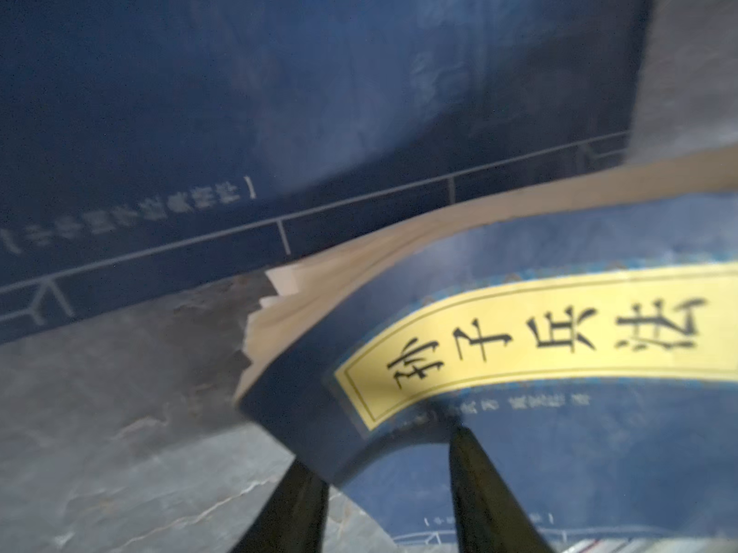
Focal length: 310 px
Is the pale-yellow label left or right of the robot hand? right
